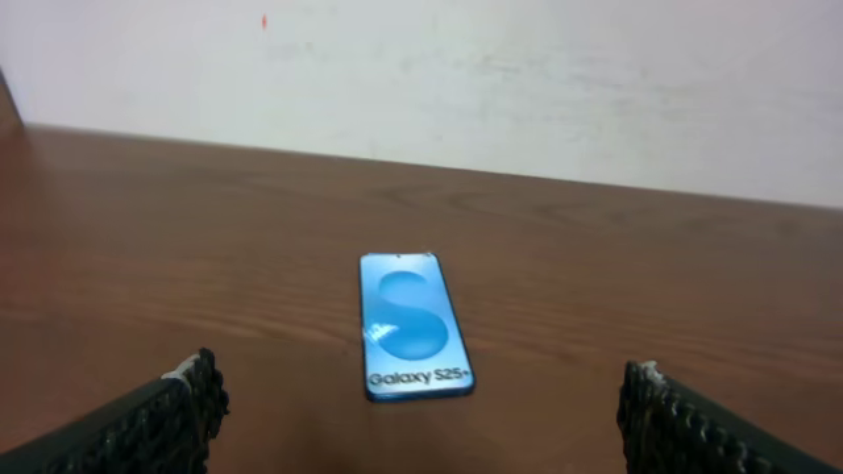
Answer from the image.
Operator: How far does the hand have to reach forward to get level with the phone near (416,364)? Reply in plain English.
Robot: The axial distance from the jaws to the phone is 158 mm.
Operator: What left-right shift would put the TCP in line with the phone? Reply in plain English.
Robot: The off-center distance of the phone from the gripper centerline is 5 mm to the left.
